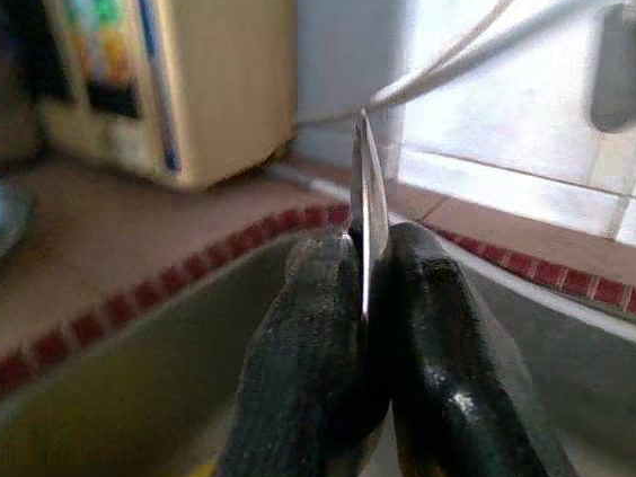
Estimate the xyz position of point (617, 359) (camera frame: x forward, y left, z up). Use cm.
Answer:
(27.9, -18.8, -7.6)

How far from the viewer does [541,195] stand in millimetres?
361

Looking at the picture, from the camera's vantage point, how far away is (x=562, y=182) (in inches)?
13.75

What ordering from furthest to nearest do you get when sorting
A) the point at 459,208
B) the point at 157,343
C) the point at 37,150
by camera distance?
1. the point at 37,150
2. the point at 459,208
3. the point at 157,343

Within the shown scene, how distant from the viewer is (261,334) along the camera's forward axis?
6.3cm

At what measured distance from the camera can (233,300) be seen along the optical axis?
344 millimetres

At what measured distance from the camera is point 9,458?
231 mm

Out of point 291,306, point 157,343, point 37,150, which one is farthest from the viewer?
point 37,150

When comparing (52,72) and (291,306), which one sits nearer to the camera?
(291,306)

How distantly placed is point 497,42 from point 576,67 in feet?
0.19

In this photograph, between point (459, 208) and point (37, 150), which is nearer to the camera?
point (459, 208)

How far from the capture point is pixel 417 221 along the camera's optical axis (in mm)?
367

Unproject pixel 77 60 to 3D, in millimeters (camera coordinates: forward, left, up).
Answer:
(368, 197, 146)

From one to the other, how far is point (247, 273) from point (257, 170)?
0.448ft

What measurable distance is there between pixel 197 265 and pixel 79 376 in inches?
3.83

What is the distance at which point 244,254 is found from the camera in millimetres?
342

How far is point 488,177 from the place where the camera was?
38.1 centimetres

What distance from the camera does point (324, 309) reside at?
0.06 metres

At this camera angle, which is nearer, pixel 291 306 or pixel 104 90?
pixel 291 306

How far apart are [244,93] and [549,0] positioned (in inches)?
9.39

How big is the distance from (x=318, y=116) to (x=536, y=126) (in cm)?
20.6

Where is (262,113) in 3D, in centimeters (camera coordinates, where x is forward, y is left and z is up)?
(40.1, 5.0, 11.2)

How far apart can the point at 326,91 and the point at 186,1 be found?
0.17 metres
